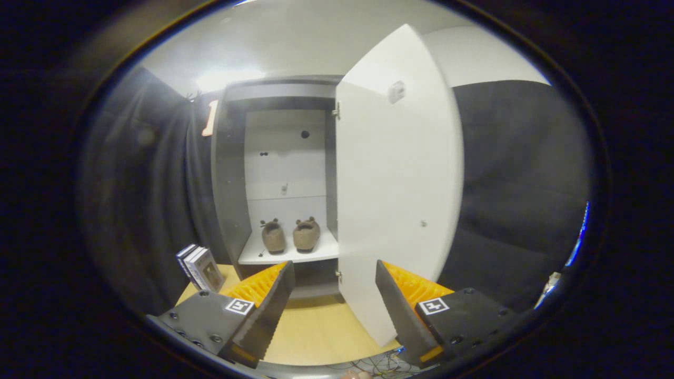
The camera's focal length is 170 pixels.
1. How much distance separates the camera from the spot at (x=303, y=288)? Tell me briefly.
About 0.552 metres from the camera.
2. depth from camera for the spot at (x=313, y=189)
Tell me briefly.
About 0.753 metres from the camera.
3. In three-dimensional space, how far apart are the spot at (x=303, y=288) and the spot at (x=362, y=284)? Tell me briefly.
Roughly 0.299 metres in a straight line.
